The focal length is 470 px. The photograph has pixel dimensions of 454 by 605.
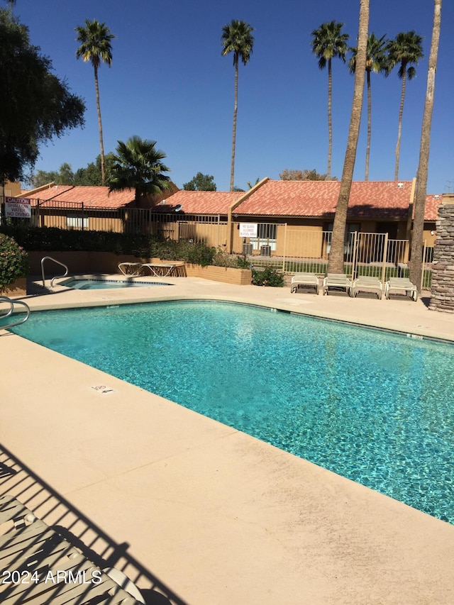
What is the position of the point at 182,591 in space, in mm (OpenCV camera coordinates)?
(-233, 1524, 2496)

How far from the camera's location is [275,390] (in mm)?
6801

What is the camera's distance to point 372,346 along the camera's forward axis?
31.4 ft

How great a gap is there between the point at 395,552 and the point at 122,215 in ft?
69.8

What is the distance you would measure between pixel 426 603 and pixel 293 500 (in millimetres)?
1098

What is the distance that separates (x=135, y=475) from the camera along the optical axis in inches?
146

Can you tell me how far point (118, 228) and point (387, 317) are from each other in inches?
601

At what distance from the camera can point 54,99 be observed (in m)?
15.6

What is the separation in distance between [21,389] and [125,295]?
8.11 meters

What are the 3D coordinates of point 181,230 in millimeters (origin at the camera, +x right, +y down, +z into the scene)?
(-2000, -3181, 21047)

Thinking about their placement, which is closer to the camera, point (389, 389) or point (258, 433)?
point (258, 433)

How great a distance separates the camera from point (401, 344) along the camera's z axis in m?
9.79

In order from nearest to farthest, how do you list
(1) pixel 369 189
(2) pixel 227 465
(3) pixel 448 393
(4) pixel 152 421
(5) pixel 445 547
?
1. (5) pixel 445 547
2. (2) pixel 227 465
3. (4) pixel 152 421
4. (3) pixel 448 393
5. (1) pixel 369 189

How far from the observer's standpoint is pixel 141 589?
2.48 metres

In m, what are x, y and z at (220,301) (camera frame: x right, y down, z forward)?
(-0.18, -0.02, 13.98)

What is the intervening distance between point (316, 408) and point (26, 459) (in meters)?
3.67

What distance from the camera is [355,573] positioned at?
8.84ft

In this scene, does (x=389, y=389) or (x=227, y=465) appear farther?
(x=389, y=389)

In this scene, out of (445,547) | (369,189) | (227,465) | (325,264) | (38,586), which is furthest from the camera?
(369,189)

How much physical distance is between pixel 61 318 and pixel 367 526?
9378 millimetres

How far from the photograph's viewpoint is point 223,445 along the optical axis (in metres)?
4.29

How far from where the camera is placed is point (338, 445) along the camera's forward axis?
16.8 feet

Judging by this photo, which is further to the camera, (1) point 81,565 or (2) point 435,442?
(2) point 435,442
